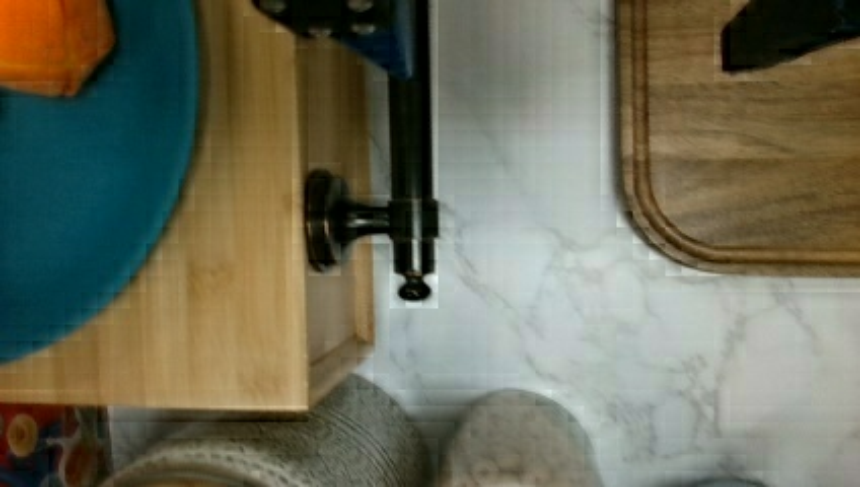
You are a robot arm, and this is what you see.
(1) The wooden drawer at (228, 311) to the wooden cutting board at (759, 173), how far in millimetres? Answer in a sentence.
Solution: The wooden drawer at (228, 311) and the wooden cutting board at (759, 173) are 289 mm apart.
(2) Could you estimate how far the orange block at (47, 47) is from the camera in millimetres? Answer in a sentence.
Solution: The camera sees the orange block at (47, 47) at a depth of 226 mm.
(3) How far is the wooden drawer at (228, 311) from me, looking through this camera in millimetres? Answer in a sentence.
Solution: The camera is separated from the wooden drawer at (228, 311) by 272 mm.
